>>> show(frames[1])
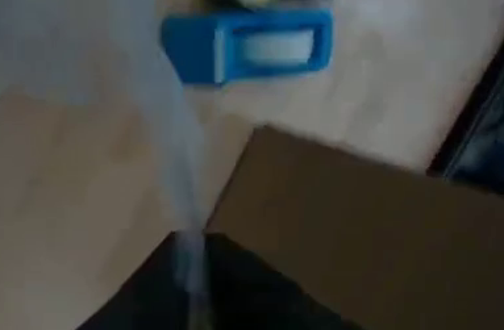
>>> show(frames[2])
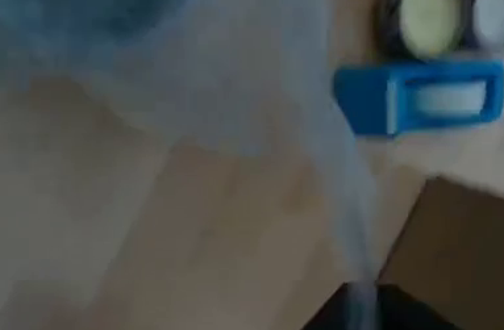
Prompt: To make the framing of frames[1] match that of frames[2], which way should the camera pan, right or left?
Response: left

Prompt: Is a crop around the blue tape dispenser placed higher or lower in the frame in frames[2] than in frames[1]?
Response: lower

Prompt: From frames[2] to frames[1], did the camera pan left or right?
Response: right

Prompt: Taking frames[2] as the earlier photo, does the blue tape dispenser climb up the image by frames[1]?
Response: yes

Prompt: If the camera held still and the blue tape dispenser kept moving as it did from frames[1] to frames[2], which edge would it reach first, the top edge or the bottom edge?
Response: the bottom edge

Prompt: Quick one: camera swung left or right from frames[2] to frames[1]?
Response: right

